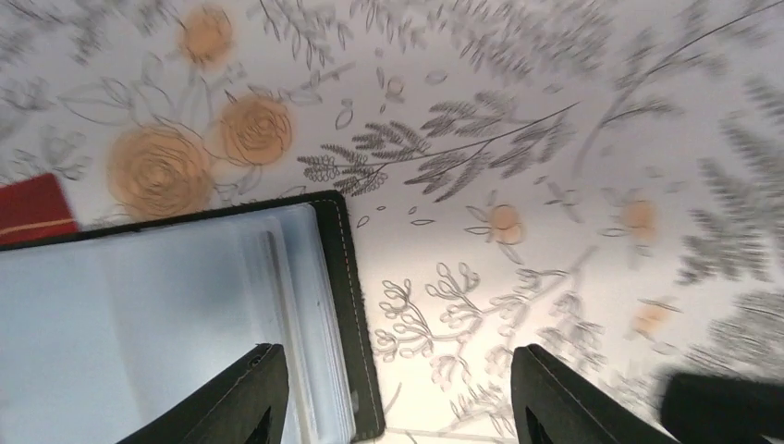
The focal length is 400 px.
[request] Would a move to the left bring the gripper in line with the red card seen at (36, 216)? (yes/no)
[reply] Yes
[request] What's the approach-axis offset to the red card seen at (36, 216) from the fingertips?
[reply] 6.5 centimeters
